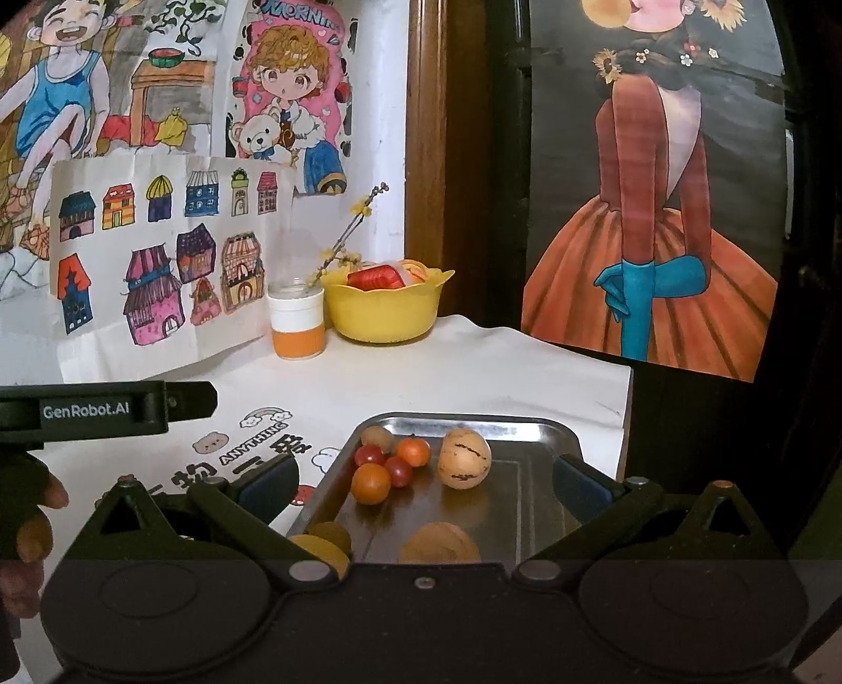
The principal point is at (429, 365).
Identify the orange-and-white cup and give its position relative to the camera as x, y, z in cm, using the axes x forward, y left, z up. 51.4, 17.6, 4.8
